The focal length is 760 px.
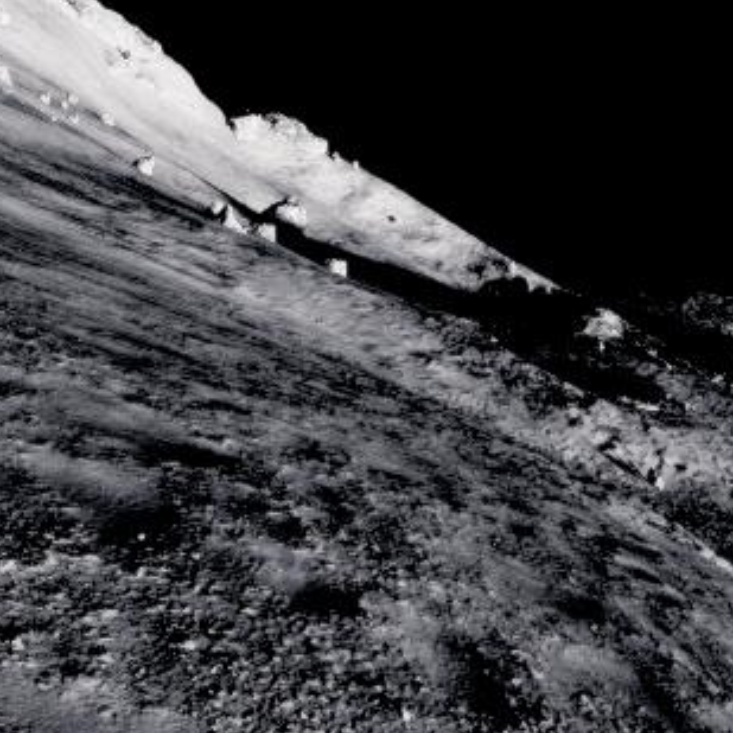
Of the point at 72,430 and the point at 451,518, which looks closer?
the point at 72,430

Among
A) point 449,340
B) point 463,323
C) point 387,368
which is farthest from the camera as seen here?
point 463,323

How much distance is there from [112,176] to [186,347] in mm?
31892

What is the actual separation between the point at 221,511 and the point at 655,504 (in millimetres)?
23271

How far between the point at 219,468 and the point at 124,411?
95cm

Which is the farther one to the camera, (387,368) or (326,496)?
(387,368)

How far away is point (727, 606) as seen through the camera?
39.9ft

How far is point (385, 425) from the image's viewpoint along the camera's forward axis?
42.7 ft

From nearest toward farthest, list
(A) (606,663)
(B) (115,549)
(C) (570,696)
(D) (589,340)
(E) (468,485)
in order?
1. (B) (115,549)
2. (C) (570,696)
3. (A) (606,663)
4. (E) (468,485)
5. (D) (589,340)

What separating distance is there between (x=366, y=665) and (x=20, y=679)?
1880 mm

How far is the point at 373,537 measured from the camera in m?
6.35

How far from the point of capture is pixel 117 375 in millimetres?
7295

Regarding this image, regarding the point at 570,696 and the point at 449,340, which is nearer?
the point at 570,696

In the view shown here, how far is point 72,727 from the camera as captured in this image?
8.19 ft

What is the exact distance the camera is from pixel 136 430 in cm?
592

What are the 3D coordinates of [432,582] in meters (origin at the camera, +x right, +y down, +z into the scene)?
(0.51, 1.62, 5.98)

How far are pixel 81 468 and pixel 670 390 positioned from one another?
49.4m

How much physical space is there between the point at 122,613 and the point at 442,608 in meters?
2.78

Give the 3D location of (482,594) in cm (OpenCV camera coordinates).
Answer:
(94, 181, 634)

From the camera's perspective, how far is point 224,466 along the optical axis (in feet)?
20.3

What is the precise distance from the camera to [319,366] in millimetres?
16691

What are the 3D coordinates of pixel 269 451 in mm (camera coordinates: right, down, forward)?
(-927, 783, 7355)

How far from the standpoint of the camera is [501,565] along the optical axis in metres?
7.59
